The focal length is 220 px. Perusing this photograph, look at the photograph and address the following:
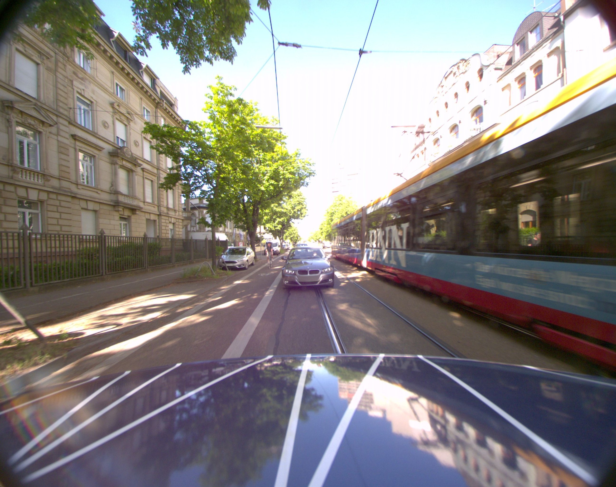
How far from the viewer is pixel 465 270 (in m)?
3.86

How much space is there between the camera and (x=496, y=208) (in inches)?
129

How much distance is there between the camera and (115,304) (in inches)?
247

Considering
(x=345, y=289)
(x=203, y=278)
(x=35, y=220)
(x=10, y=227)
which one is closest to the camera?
(x=345, y=289)

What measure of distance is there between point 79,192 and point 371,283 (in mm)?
19030

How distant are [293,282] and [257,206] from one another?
13.7m

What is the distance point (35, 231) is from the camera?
12084 millimetres

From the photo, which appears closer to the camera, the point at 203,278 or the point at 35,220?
the point at 203,278

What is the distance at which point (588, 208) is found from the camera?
411 centimetres

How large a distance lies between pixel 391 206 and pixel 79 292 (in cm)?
1109

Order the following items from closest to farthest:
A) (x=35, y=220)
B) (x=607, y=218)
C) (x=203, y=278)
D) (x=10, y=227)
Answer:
(x=607, y=218)
(x=203, y=278)
(x=10, y=227)
(x=35, y=220)

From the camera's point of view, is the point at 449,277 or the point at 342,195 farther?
the point at 342,195

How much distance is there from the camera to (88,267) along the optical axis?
8.73 meters

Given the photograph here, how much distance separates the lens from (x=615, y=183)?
3687mm

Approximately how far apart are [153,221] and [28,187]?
1050 cm

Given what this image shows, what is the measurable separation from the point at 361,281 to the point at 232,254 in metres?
10.2

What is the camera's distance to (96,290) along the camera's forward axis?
7.87 meters

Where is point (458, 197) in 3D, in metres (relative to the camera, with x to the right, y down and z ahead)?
(2.76, -0.90, 3.99)

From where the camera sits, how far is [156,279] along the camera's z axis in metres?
10.4

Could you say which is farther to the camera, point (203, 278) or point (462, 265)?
point (203, 278)

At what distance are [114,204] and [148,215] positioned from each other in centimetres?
401

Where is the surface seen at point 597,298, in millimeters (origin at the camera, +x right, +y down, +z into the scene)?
(2865, 522, 2152)

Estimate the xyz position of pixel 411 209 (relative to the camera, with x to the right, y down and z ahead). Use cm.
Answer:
(271, -96, 576)
